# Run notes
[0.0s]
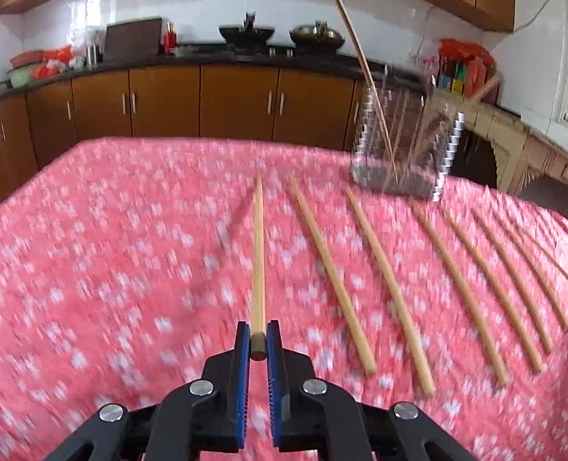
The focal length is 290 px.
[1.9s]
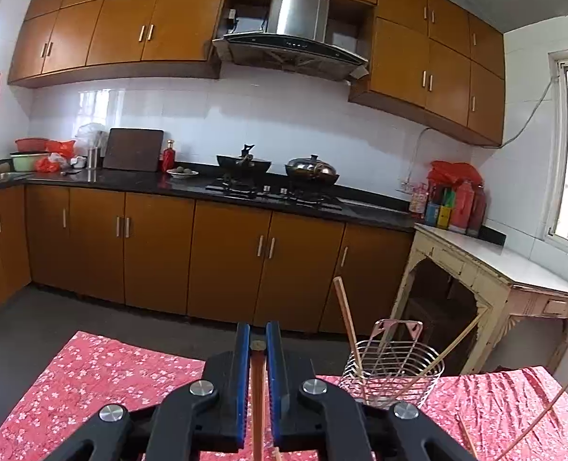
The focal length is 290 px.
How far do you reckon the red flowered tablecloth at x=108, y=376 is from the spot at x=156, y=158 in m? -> 1.677 m
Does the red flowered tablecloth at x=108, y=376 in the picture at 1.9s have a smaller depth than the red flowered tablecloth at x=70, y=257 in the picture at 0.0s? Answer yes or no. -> No
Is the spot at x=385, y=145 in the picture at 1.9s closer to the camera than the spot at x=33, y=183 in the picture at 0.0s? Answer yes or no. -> No
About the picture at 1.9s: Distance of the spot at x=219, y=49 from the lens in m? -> 1.441 m
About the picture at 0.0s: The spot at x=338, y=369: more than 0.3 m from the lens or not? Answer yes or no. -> No
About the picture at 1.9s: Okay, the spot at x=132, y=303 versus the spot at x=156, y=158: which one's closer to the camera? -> The spot at x=132, y=303
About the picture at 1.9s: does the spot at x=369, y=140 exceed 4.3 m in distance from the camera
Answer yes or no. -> No
